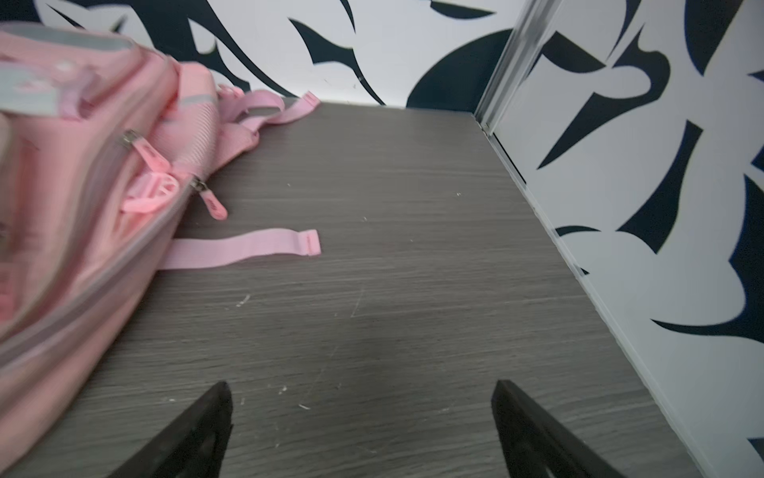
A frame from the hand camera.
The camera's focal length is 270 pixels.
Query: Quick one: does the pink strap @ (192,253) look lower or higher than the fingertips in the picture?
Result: higher
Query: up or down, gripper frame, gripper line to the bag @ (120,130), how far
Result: up by 2.6 in
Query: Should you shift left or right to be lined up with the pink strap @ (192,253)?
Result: left
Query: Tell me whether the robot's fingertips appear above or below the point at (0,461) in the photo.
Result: above
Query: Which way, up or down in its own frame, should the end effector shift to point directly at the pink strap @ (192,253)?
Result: down
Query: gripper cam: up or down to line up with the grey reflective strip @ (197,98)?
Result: up
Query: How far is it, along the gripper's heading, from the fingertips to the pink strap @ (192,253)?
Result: 5.4 in
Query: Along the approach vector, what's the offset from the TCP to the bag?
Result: 6.4 in
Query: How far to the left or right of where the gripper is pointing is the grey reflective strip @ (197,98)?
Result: left by 6.3 in
